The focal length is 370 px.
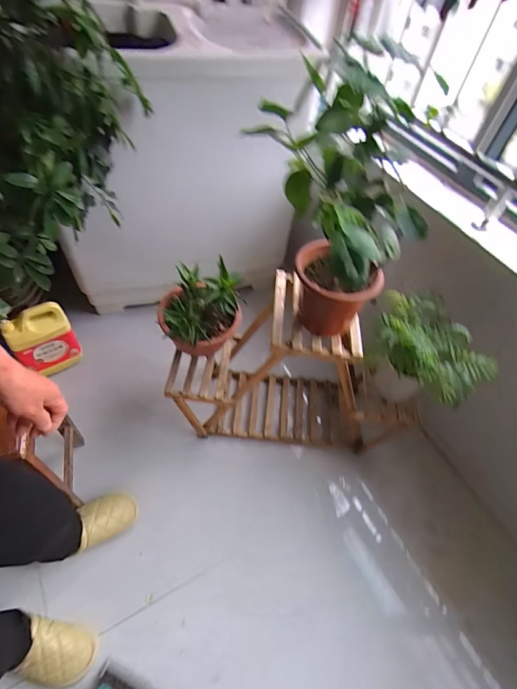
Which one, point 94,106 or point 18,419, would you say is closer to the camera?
point 18,419

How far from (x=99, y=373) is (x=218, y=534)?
2.341 feet

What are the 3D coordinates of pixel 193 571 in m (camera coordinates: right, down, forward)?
(-0.178, 0.621, 1.001)

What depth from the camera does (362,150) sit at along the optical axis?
0.590 meters

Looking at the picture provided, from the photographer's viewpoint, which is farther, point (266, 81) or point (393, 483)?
point (393, 483)

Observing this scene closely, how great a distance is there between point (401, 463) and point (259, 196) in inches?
40.69

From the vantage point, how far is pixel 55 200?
798 mm

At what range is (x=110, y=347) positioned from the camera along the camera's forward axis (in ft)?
4.741

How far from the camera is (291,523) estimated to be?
1.105m

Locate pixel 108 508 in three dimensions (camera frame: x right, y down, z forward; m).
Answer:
(-0.409, 0.446, 0.999)

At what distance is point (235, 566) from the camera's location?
1015 mm

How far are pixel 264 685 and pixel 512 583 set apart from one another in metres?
0.766

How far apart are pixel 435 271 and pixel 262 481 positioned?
2.694 feet

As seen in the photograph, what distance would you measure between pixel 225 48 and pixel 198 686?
5.325ft

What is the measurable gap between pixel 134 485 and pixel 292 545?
51.4 centimetres

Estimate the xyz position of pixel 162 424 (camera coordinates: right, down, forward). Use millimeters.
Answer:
(-325, 270, 1239)

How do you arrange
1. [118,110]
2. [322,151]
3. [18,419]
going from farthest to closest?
[118,110]
[322,151]
[18,419]

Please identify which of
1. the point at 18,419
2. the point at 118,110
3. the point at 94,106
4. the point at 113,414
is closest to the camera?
the point at 18,419

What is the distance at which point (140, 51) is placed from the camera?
875mm

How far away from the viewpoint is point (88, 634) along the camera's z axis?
34.48 inches

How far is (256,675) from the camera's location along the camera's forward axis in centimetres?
89.0

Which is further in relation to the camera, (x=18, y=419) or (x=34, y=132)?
(x=34, y=132)

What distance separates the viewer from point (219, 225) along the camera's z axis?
128.1 cm
